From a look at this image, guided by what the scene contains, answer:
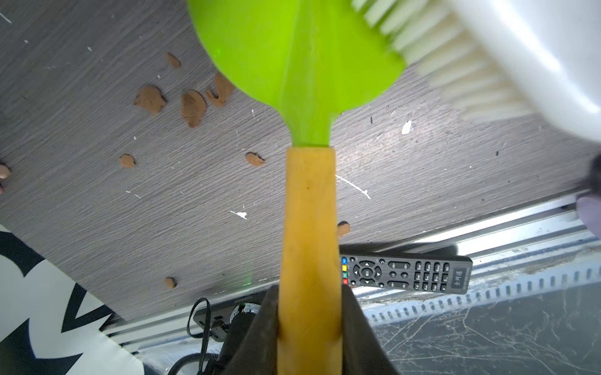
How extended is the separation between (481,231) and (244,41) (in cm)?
27.1

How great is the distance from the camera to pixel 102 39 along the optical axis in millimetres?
169

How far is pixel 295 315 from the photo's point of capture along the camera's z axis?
0.065 metres

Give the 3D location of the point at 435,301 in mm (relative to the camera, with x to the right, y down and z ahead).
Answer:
(164, 143, 265)

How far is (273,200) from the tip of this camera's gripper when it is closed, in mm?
136

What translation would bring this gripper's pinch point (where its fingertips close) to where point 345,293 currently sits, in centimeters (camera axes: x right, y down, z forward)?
(1.6, -0.7, -1.0)

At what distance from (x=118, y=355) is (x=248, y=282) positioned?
0.331 m

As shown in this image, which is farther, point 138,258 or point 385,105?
point 138,258

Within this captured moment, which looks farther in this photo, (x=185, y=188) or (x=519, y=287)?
(x=519, y=287)

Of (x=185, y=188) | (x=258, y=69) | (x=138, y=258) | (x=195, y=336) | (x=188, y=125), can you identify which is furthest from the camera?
(x=195, y=336)

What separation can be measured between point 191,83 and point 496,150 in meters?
0.269

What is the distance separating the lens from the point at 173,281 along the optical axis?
293mm

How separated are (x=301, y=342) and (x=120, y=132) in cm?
24.4

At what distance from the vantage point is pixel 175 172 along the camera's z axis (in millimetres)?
217

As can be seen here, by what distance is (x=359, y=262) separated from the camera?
0.756 feet

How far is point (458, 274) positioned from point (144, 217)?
357 millimetres

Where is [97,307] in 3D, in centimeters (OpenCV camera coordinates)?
(-33.8, 19.1, 33.8)

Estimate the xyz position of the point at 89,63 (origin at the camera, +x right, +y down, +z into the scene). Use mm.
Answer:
(-184, -93, 177)

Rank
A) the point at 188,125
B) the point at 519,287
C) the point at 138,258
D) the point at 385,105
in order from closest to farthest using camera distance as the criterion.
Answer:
the point at 385,105 → the point at 188,125 → the point at 519,287 → the point at 138,258

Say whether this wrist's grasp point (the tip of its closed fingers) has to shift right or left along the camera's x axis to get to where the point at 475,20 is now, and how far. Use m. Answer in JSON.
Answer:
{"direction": "right", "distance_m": 0.034}

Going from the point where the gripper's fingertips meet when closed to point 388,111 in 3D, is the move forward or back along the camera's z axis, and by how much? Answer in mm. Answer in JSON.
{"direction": "forward", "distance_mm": 81}

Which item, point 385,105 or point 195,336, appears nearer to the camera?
point 385,105

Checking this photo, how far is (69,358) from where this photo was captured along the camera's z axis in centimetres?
33.0

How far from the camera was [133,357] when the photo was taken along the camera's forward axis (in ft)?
1.311

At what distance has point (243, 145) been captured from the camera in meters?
0.199

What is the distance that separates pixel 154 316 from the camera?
0.336 m

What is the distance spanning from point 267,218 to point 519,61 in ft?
0.719
